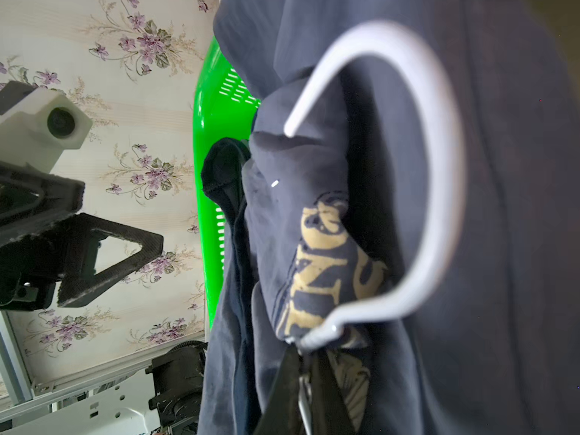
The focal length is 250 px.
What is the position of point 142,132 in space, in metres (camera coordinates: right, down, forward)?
(-0.294, -0.160, 0.527)

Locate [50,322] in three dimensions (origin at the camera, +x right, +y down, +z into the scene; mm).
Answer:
(-517, 212, 583)

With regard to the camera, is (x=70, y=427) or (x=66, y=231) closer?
(x=66, y=231)

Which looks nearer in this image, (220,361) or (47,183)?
(47,183)

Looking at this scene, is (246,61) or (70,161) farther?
(70,161)

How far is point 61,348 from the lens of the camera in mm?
614

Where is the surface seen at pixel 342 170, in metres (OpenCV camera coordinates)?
(0.020, -0.016, 0.095)

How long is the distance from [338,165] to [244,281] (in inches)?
4.35

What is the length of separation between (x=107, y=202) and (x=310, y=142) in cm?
58.9

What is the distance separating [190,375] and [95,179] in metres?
0.393

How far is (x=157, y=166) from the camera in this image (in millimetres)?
566

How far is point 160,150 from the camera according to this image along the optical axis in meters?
0.556

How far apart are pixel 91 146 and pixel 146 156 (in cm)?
8.8

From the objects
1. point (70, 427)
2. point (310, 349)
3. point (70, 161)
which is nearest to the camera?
point (310, 349)

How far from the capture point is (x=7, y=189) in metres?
0.128

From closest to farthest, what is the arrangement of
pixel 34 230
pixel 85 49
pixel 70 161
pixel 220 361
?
pixel 34 230, pixel 220 361, pixel 85 49, pixel 70 161

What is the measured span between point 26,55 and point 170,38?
211 mm

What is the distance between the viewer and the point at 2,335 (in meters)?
0.516

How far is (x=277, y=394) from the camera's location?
72 millimetres

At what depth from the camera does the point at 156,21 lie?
0.468 meters

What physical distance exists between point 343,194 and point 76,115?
223 millimetres

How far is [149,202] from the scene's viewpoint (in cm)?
58.7

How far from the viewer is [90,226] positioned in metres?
0.205
